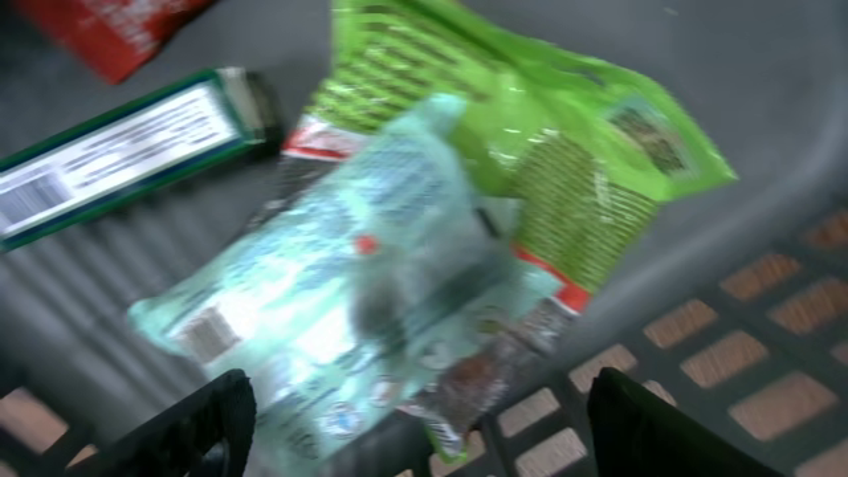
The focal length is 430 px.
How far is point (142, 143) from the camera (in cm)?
12.9
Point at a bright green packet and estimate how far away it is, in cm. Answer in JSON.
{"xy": [575, 138], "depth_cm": 13.8}
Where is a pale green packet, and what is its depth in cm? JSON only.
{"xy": [372, 285], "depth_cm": 12.7}
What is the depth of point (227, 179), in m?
0.170
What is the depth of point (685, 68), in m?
0.168
